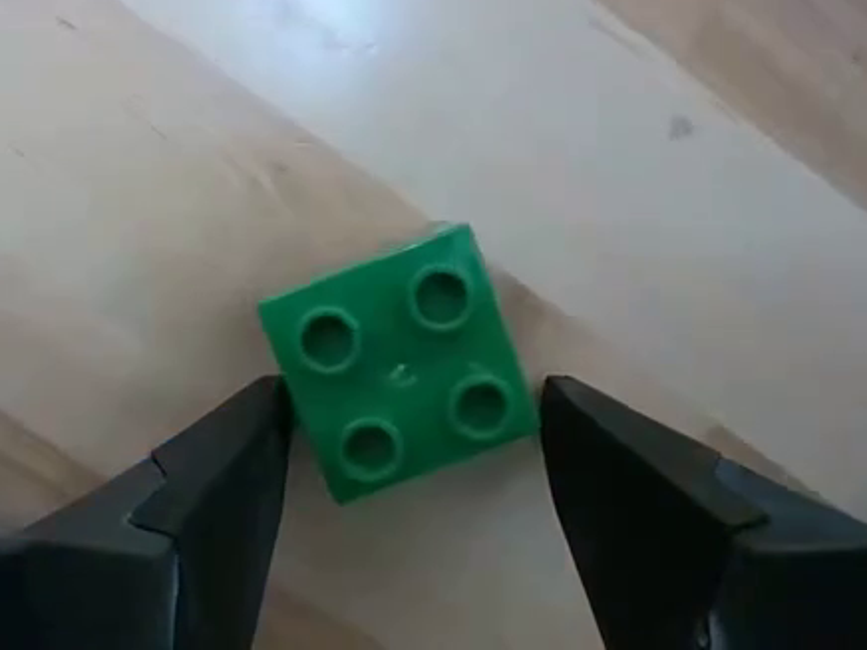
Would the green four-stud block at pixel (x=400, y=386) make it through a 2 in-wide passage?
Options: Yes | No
Yes
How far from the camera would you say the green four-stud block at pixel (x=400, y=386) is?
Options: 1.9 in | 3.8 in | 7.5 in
3.8 in
